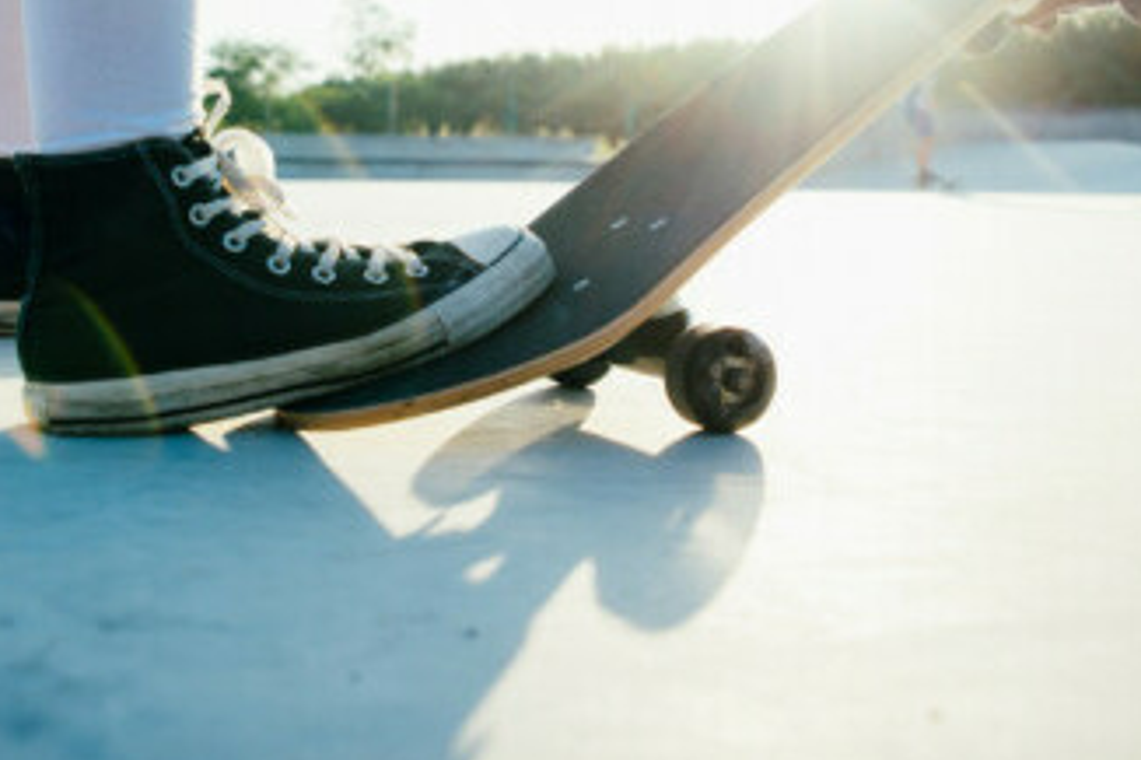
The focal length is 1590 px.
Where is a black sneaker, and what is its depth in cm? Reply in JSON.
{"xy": [229, 292], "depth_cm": 79.5}
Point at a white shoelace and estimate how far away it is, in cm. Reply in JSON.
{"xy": [271, 204], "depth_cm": 88.7}
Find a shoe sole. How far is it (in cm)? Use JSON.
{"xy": [292, 369], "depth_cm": 79.9}
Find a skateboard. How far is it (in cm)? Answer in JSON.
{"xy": [827, 99], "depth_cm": 85.3}
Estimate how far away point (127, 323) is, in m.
0.79
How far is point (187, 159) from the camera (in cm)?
80.9
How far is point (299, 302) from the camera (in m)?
0.80
